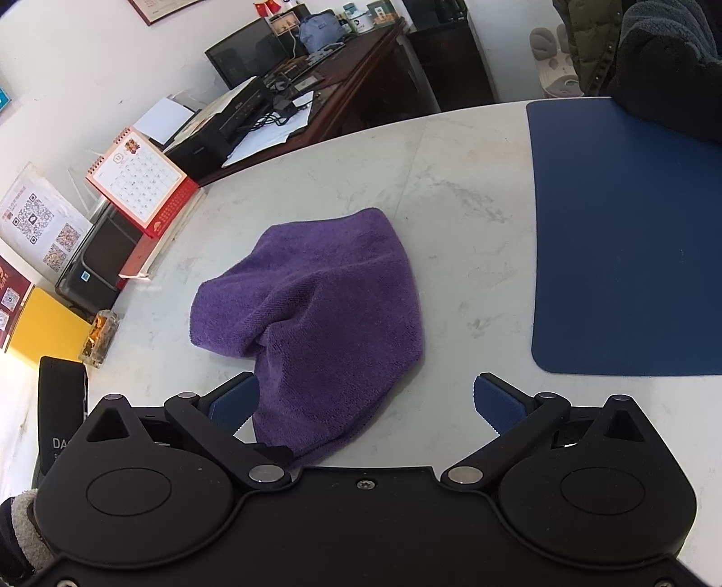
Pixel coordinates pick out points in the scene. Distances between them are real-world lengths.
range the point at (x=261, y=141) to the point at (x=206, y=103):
27.5 inches.
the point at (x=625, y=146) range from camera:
10.6 inches.
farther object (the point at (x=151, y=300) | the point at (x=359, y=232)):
The point at (x=151, y=300).
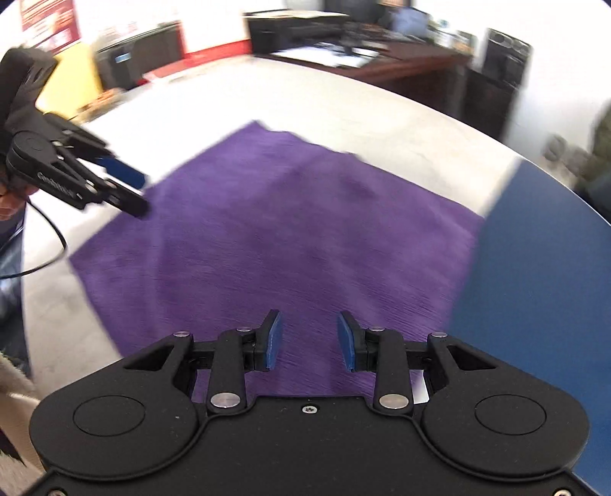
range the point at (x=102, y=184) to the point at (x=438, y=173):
13.8 inches.
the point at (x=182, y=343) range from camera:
3.2 inches.
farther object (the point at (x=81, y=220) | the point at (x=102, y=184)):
The point at (x=81, y=220).
